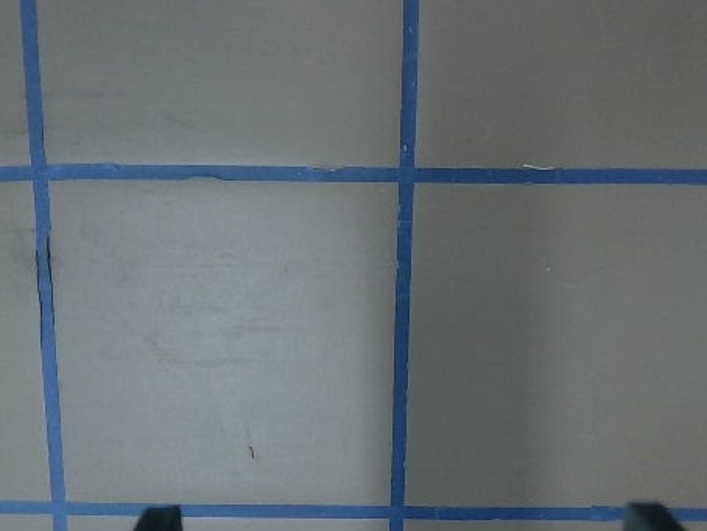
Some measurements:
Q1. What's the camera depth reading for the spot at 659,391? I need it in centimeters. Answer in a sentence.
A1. I'd estimate 49.7 centimeters.

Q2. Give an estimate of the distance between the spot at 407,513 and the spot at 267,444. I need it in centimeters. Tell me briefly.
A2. About 11.1 centimeters, straight-line.

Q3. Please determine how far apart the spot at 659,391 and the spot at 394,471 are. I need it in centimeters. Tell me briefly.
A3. approx 19.0 centimeters

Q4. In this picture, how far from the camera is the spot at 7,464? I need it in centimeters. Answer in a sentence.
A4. It's about 50.3 centimeters away.

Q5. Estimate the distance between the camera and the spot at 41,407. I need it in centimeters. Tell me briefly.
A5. Looks like 49.6 centimeters.

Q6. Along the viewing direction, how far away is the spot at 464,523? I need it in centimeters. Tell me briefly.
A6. Maybe 51.4 centimeters.

